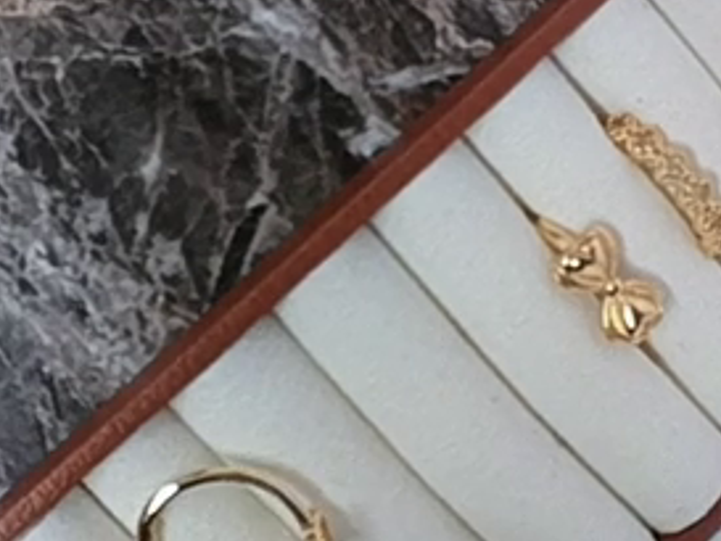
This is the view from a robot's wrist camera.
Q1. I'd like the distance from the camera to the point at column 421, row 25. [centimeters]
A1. Depth: 12.0 cm.

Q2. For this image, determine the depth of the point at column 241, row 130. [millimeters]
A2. The depth is 118 mm.

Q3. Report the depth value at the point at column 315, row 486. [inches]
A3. It's roughly 4.0 in from the lens.

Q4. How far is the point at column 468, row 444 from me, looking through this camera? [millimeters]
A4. Roughly 102 mm.

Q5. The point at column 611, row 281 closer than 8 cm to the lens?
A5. No.

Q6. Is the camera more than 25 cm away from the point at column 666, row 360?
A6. No.

